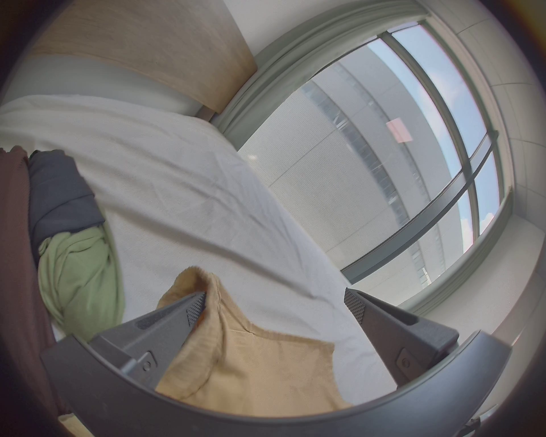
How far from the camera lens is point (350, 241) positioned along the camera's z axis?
111.8 cm

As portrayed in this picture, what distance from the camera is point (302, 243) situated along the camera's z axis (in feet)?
2.438

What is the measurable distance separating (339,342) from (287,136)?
112.5 cm

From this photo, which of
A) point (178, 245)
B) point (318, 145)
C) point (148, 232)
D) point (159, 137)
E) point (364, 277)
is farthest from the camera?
point (364, 277)

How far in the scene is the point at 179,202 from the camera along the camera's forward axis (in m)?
0.271

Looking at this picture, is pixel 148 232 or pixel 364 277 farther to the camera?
pixel 364 277

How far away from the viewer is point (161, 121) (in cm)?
37.4

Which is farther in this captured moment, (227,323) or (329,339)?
(329,339)

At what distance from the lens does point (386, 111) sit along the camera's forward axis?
29.43 inches

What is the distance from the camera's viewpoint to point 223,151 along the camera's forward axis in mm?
684

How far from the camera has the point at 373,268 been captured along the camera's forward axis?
3.366 ft

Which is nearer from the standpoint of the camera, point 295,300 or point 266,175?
point 295,300

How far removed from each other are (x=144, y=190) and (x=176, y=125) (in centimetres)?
40.8

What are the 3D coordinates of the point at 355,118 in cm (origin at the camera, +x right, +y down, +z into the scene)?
(57.5, -69.8, 81.4)

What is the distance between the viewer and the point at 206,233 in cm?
28.1

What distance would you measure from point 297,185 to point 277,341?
93.8 cm

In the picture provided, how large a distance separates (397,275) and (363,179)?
37.44 inches

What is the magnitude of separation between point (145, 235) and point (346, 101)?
1.249 m

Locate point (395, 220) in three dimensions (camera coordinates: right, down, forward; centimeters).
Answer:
(102.6, 1.7, 100.4)

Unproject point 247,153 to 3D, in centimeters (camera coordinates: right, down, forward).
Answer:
(-18.2, -46.0, 98.5)

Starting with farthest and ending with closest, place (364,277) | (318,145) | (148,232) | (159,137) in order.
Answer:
(364,277), (318,145), (159,137), (148,232)

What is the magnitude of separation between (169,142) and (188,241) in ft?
1.101

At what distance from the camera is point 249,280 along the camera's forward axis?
0.297 meters
